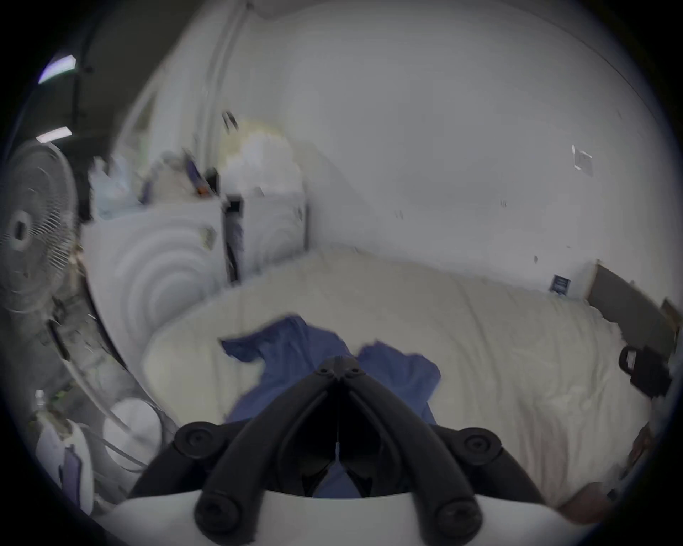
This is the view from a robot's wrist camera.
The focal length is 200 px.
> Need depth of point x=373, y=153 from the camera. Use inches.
43.9 in
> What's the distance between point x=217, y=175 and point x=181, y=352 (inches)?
32.7 in
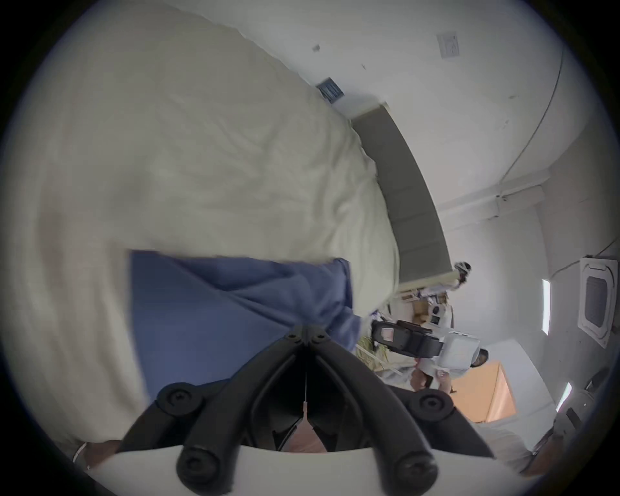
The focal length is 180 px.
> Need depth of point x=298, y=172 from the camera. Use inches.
16.4 in
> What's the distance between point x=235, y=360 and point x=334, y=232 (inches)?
14.6 in
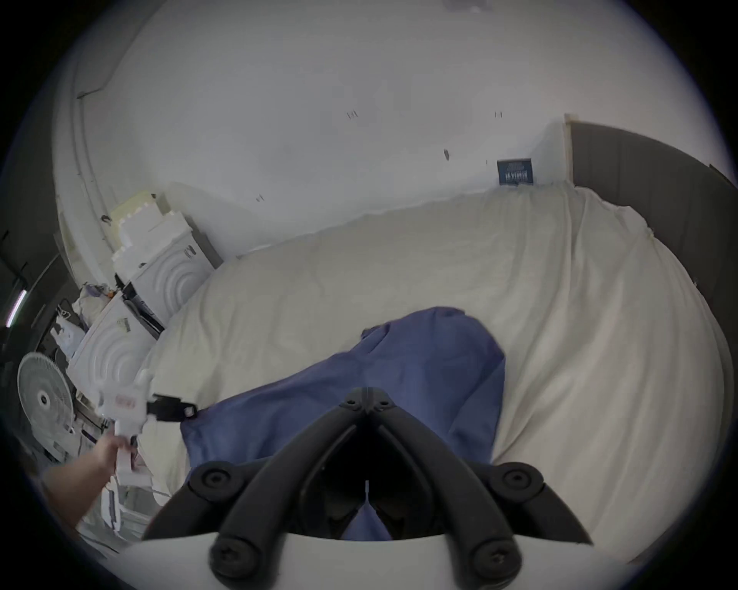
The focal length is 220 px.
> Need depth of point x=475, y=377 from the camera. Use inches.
10.1 in
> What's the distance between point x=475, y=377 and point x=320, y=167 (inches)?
40.6 in
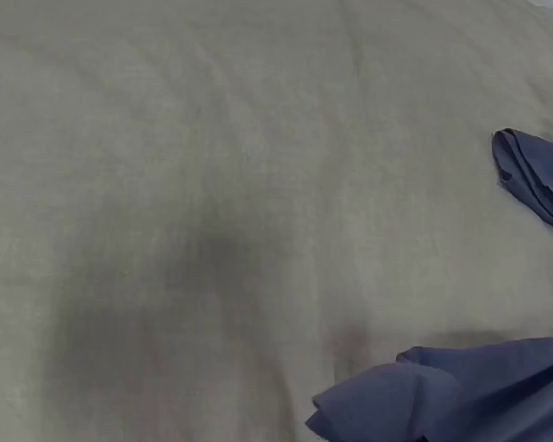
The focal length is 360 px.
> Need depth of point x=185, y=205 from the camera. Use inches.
7.1 in
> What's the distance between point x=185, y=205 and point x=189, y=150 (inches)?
1.5 in
